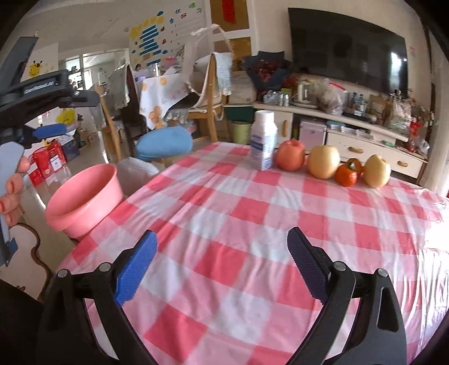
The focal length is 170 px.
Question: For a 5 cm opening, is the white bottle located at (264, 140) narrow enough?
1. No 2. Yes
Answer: 1.

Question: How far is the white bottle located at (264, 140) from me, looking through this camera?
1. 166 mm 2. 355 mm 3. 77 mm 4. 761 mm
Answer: 2.

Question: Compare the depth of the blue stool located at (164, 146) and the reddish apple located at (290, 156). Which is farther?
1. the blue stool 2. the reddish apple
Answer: 1.

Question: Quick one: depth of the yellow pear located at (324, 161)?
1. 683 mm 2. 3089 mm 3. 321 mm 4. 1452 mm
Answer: 3.

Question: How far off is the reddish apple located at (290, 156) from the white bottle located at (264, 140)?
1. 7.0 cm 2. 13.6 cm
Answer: 1.

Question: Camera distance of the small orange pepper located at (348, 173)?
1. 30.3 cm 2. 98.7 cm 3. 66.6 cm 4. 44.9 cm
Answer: 1.

